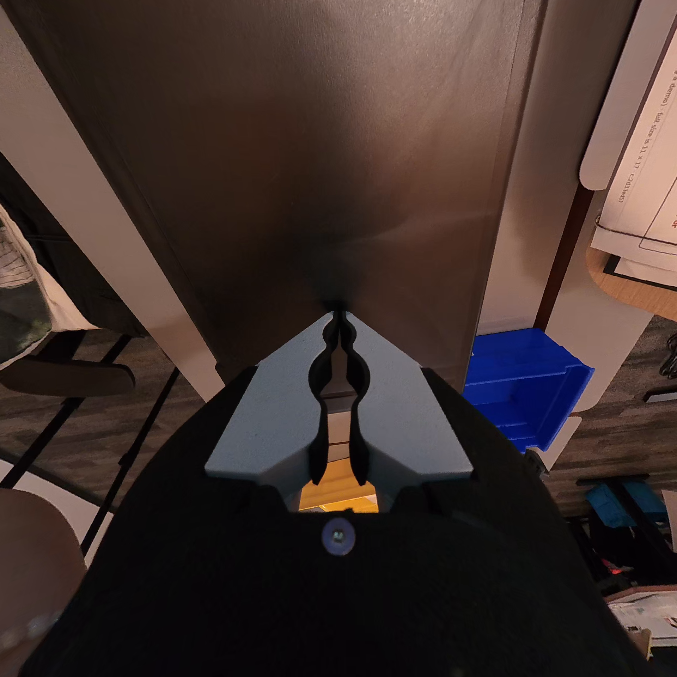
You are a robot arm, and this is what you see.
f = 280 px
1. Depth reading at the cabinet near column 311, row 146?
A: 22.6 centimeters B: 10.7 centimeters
B: 10.7 centimeters
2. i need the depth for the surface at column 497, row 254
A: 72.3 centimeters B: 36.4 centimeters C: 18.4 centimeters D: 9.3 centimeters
B: 36.4 centimeters
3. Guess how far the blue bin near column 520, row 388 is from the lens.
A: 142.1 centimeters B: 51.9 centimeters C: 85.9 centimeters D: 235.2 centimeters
B: 51.9 centimeters
